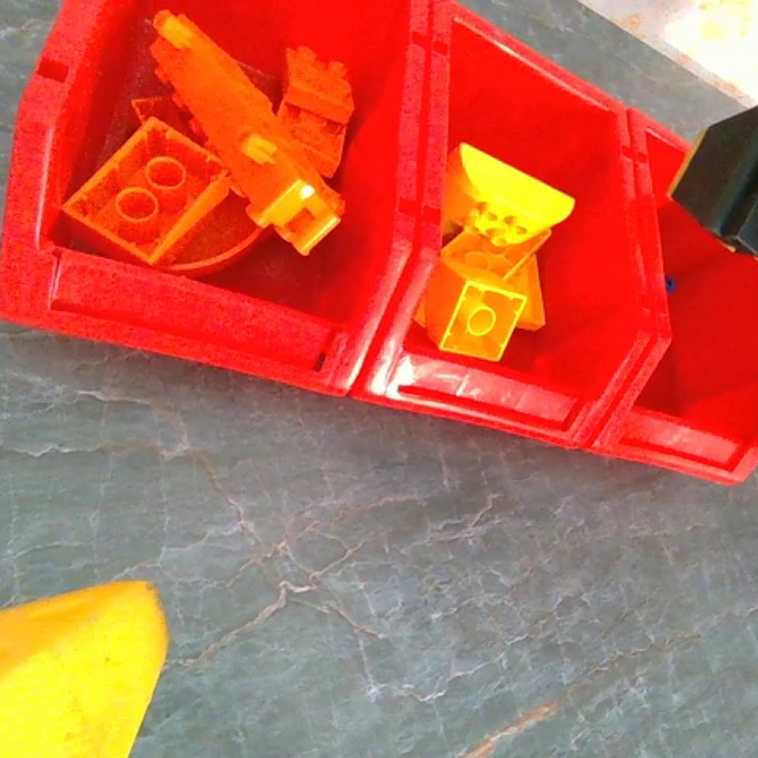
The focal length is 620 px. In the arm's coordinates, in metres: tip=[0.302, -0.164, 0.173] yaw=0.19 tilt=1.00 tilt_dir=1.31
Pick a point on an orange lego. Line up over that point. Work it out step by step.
Orange lego: at (138, 209)
Going straight down, the gripper lands at: (212, 633)
Gap right in the image ≈ -0.054 m
Gap up in the image ≈ 0.136 m
Image right, in the arm's axes = (cos(yaw), sin(yaw)) = (cos(0.19), sin(0.19)) = (0.982, 0.189)
Image up, in the arm's axes = (-sin(yaw), cos(yaw)) = (-0.189, 0.982)
Move = gap right × image right + gap up × image up = -0.054 × (0.982, 0.189) + 0.136 × (-0.189, 0.982) = (-0.079, 0.123) m
Target = tip + move = (0.302, -0.164) + (-0.079, 0.123) = (0.223, -0.041) m
Distance to move = √((-0.079)² + 0.123²) = 0.146 m
Lined up before the move (within 0.02 m)? 0.146 ≥ 0.02, so no
